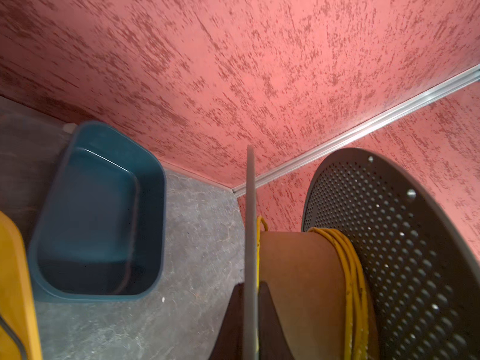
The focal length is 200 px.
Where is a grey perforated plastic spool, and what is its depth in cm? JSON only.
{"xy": [441, 318], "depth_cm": 6.6}
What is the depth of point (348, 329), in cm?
9.6
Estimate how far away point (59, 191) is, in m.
0.290
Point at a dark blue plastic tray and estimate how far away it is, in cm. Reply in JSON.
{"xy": [97, 243], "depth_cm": 30.8}
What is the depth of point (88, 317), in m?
0.269
